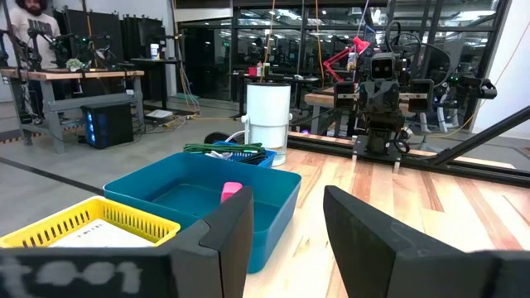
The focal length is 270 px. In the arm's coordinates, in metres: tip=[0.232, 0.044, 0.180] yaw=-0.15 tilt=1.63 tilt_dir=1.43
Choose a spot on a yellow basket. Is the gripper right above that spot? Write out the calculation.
Yellow basket: pixel (142, 223)
Spot straight below the gripper: below the image
Offset right in the image ≈ -0.161 m
Offset up in the image ≈ 0.199 m
Image right, in the arm's axes = (cos(yaw), sin(yaw)) = (cos(-0.15), sin(-0.15)) = (0.989, -0.149)
Image up, in the arm's axes = (-sin(yaw), cos(yaw)) = (0.149, 0.989)
Move = offset right × image right + offset up × image up = -0.161 × (0.989, -0.149) + 0.199 × (0.149, 0.989) = (-0.130, 0.221) m
Target = tip + move = (0.232, 0.044) + (-0.130, 0.221) = (0.102, 0.265) m
Distance to move = √((-0.130)² + 0.221²) = 0.256 m
Lined up (within 0.02 m)? 0.256 ≥ 0.02, so no
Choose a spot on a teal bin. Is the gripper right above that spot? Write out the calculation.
Teal bin: pixel (174, 189)
Spot straight below the gripper: below the image
Offset right in the image ≈ -0.178 m
Offset up in the image ≈ 0.371 m
Image right, in the arm's axes = (cos(yaw), sin(yaw)) = (cos(-0.15), sin(-0.15)) = (0.989, -0.149)
Image up, in the arm's axes = (-sin(yaw), cos(yaw)) = (0.149, 0.989)
Move = offset right × image right + offset up × image up = -0.178 × (0.989, -0.149) + 0.371 × (0.149, 0.989) = (-0.121, 0.393) m
Target = tip + move = (0.232, 0.044) + (-0.121, 0.393) = (0.111, 0.437) m
Distance to move = √((-0.121)² + 0.393²) = 0.411 m
Lined up (within 0.02 m)? 0.411 ≥ 0.02, so no
